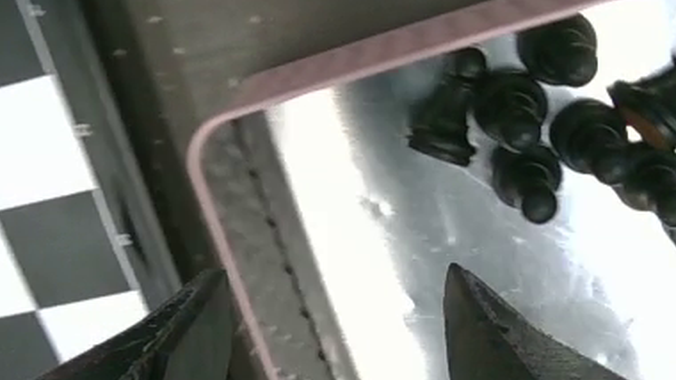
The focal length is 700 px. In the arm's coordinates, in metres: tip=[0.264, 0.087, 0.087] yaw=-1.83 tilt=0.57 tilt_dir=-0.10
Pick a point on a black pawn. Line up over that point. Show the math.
Black pawn: at (653, 103)
Spot straight below the gripper: (365, 181)
Gap right in the image ≈ 0.079 m
Gap up in the image ≈ 0.030 m
Image right, in the arm's axes = (cos(yaw), sin(yaw)) = (cos(-1.83), sin(-1.83)) = (-0.256, -0.967)
Image up, in the arm's axes = (-sin(yaw), cos(yaw)) = (0.967, -0.256)
Move = gap right × image right + gap up × image up = 0.079 × (-0.256, -0.967) + 0.030 × (0.967, -0.256) = (0.009, -0.084) m
New position = tip + move = (0.264, 0.087) + (0.009, -0.084) = (0.273, 0.003) m
Distance to move = √(0.009² + (-0.084)²) = 0.084 m
Already lined up (within 0.02 m)? 0.084 ≥ 0.02, so no
